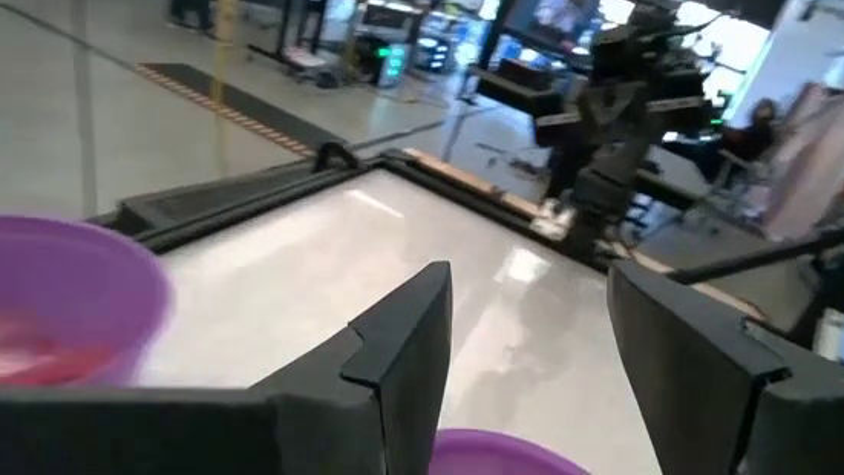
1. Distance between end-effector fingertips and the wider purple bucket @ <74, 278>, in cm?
31.0
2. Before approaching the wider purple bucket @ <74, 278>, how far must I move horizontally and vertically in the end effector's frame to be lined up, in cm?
left: 25.2 / down: 8.5
